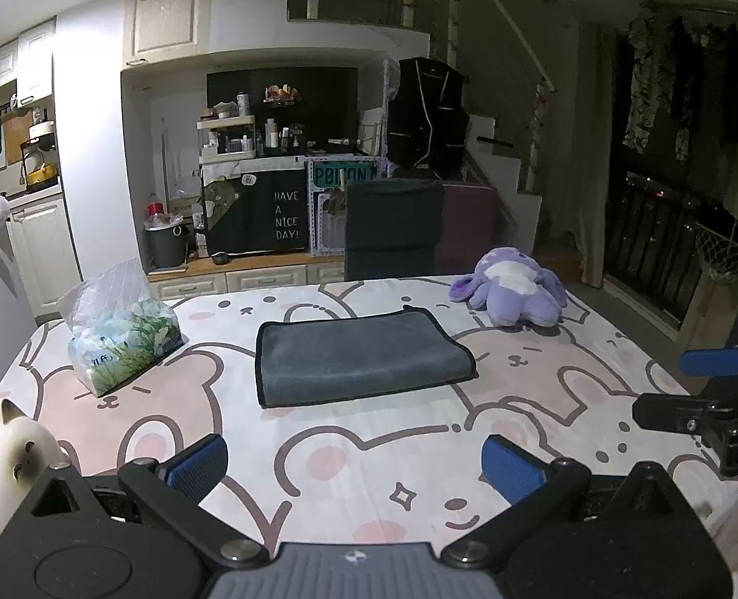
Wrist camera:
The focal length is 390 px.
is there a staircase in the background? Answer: yes, there is
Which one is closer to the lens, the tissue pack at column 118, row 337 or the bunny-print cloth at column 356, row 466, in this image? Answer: the bunny-print cloth
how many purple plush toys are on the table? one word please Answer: one
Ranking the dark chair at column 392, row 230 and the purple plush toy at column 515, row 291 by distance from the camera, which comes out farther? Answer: the dark chair
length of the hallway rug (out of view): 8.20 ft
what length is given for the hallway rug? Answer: 8.20 ft
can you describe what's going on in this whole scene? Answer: it's a home interior seen over a table with a cartoon animal print cover, with dark gripper parts along the bottom edge. some household items and a soft toy sit on the table. behind it there are shelves, cabinets, a staircase and some clothes hanging on the right.
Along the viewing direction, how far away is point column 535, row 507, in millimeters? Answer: roughly 69 mm
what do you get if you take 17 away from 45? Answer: taking 17 away from 45 leaves 28.
